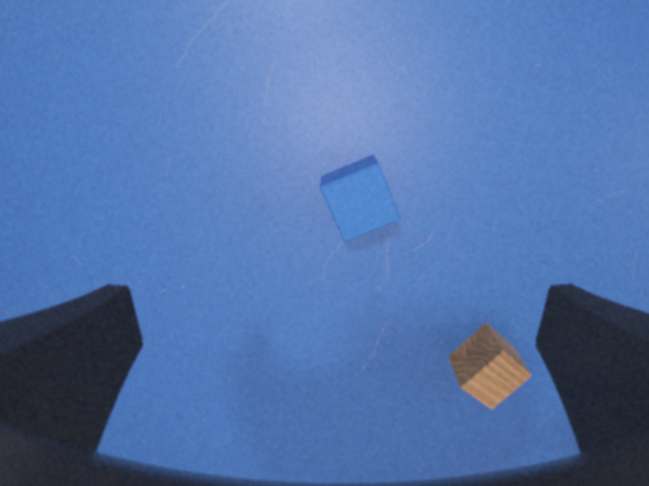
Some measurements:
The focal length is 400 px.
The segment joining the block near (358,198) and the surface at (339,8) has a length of 9cm.
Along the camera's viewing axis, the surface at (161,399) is 25cm out.
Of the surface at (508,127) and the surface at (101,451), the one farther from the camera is the surface at (101,451).
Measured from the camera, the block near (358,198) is 17cm away.
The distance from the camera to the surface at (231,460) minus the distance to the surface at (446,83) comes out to 9cm.
